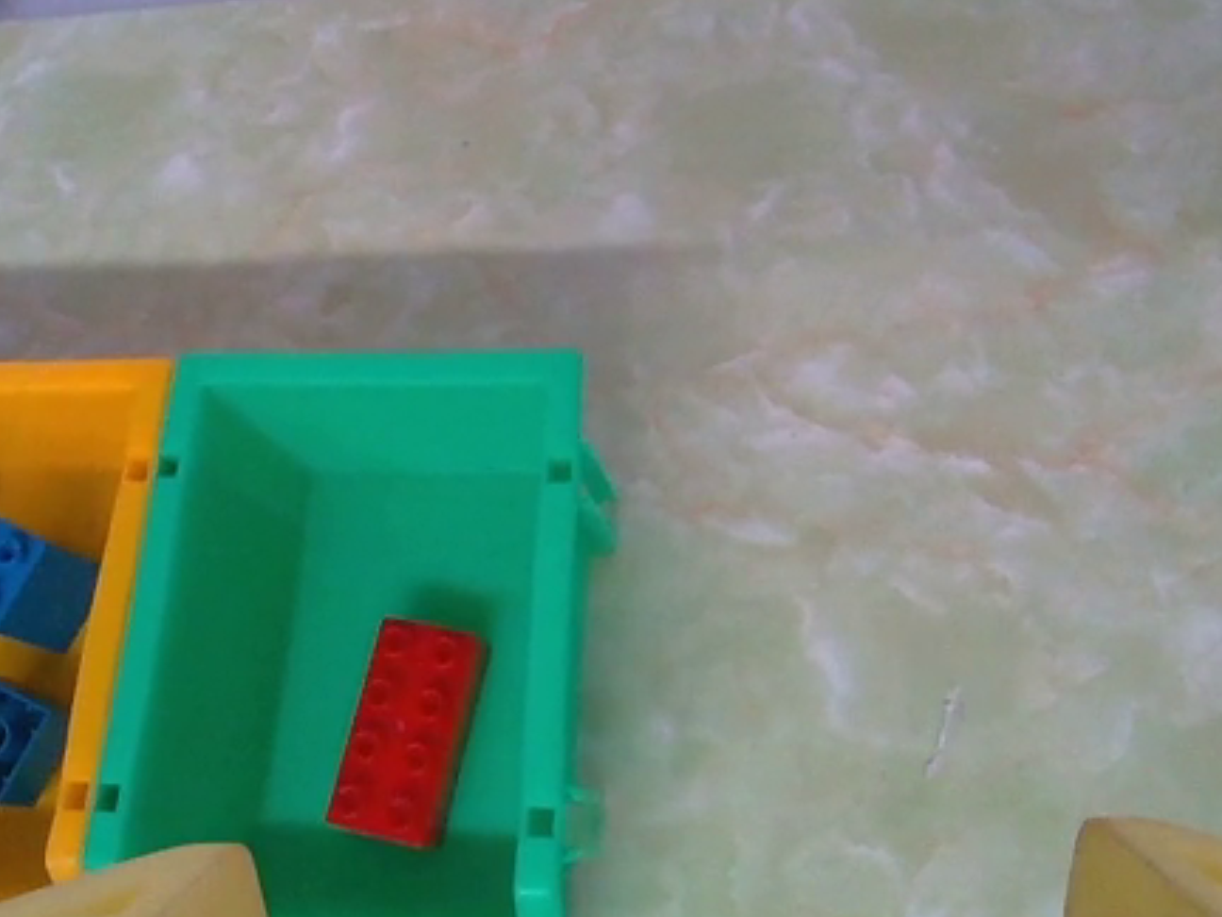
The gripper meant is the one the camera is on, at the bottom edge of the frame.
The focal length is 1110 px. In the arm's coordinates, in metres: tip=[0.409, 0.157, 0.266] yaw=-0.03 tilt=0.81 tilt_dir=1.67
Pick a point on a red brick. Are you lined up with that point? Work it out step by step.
Red brick: at (408, 734)
Where the gripper would land if lowered vertically: (785, 879)
Error right in the picture ≈ -0.108 m
Error up in the picture ≈ 0.044 m
Picture right, in the arm's axes = (cos(yaw), sin(yaw)) = (cos(-0.03), sin(-0.03)) = (1.000, -0.030)
Picture up, in the arm's axes = (-sin(yaw), cos(yaw)) = (0.030, 1.000)
Move = error right · picture right + error up · picture up = -0.108 · (1.000, -0.030) + 0.044 · (0.030, 1.000) = (-0.107, 0.047) m
Target = tip + move = (0.409, 0.157) + (-0.107, 0.047) = (0.302, 0.204) m
Length of the move = √((-0.107)² + 0.047²) = 0.117 m
Lined up (within 0.02 m)? 0.117 ≥ 0.02, so no
